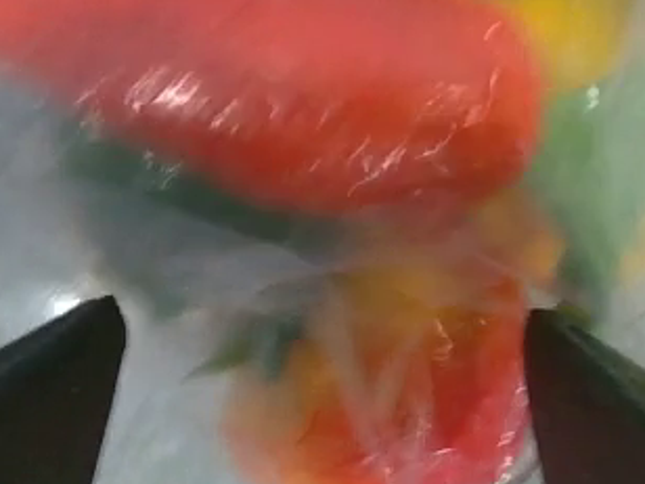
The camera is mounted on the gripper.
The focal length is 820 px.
camera-nearest of the point at (x=564, y=468) and the point at (x=24, y=265) - The point at (x=564, y=468)
the point at (x=86, y=160) or the point at (x=141, y=441) nearer camera - The point at (x=86, y=160)
true distance the point at (x=564, y=468) to the point at (x=82, y=172) - 13 cm
sensor-to-point at (x=57, y=185) distance - 20 cm
the point at (x=82, y=172) depth - 20 cm
lens-to-point at (x=135, y=384) distance - 22 cm
